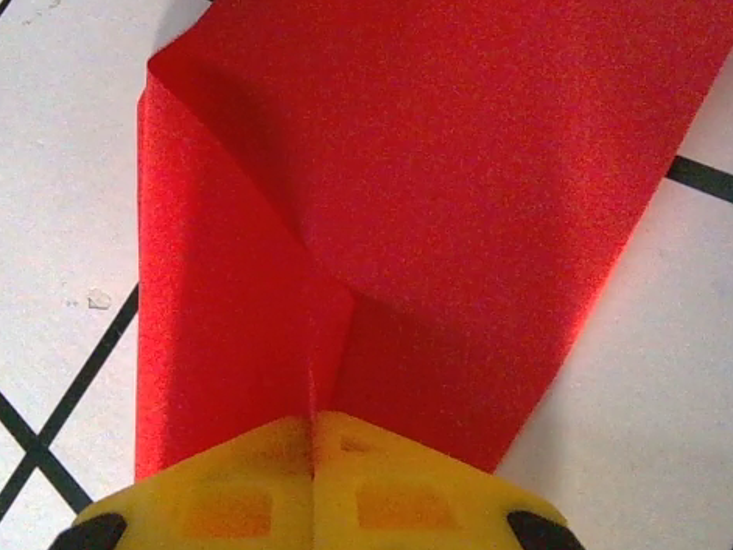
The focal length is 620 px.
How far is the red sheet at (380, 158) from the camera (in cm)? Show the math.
Actual size ~ 9.7 cm
Opposite edges: (140, 158), (669, 158)
Size in the image = 669 - 140 = 529 px
Depth = focal length * actual size / size in the image = 620 * 9.7 / 529 = 11.4 cm
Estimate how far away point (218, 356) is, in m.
0.107
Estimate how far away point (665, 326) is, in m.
0.084
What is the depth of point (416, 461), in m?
0.073
